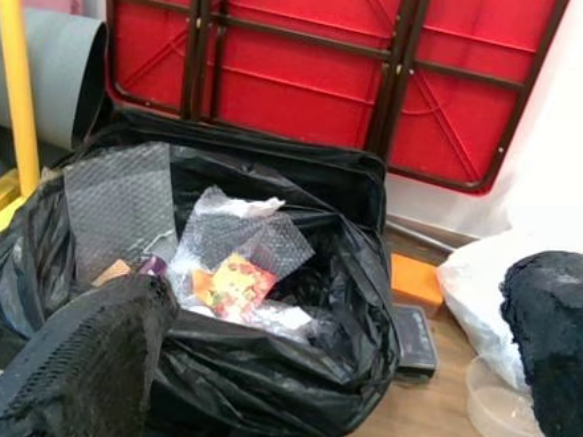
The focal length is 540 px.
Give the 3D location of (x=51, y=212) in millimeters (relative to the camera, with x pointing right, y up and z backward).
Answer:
(-291, 7, -646)

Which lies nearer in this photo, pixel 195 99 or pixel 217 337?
pixel 217 337

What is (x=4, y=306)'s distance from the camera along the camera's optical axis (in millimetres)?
555

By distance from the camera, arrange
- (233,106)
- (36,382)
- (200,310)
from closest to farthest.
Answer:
(36,382), (200,310), (233,106)

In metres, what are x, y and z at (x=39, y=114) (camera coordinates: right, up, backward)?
(-0.476, 0.196, -1.004)

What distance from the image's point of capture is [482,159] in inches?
40.68

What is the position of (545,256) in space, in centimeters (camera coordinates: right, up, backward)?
(4.4, -0.6, -9.3)

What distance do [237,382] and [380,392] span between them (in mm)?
156

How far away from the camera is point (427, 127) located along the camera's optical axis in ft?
3.388

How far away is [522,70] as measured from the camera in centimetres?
94.9

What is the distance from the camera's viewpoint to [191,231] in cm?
76.8

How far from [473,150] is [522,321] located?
1.001m

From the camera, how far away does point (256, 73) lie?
1.069m

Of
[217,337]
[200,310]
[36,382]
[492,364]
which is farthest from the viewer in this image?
[492,364]

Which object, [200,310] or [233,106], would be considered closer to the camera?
[200,310]

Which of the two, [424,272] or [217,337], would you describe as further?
[424,272]

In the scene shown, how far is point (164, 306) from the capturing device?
9.8 centimetres

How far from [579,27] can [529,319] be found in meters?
1.030

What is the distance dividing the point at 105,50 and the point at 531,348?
45.69 inches

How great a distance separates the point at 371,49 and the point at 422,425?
646 millimetres

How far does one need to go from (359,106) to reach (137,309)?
3.276ft

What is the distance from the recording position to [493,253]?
968 mm

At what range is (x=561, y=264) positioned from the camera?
0.088m
